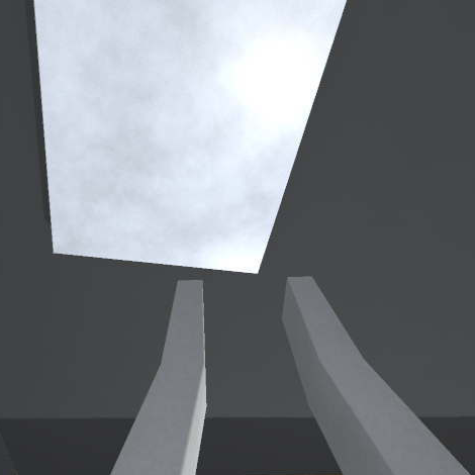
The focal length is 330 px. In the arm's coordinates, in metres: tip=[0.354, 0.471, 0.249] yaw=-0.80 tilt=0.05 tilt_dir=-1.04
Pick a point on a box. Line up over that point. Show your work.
Box: at (176, 122)
Going straight down, the gripper lands at: (196, 116)
Offset right in the image ≈ -0.017 m
Offset up in the image ≈ -0.004 m
Image right, in the arm's axes = (cos(yaw), sin(yaw)) = (cos(-0.80), sin(-0.80)) = (0.697, -0.717)
Image up, in the arm's axes = (-sin(yaw), cos(yaw)) = (0.717, 0.697)
Move = offset right · image right + offset up · image up = -0.017 · (0.697, -0.717) + (-0.004) · (0.717, 0.697) = (-0.015, 0.009) m
Goal = tip + move = (0.354, 0.471) + (-0.015, 0.009) = (0.339, 0.480) m
Distance to move = √((-0.015)² + 0.009²) = 0.017 m
Lined up already (within 0.02 m)? 0.017 < 0.02, so yes
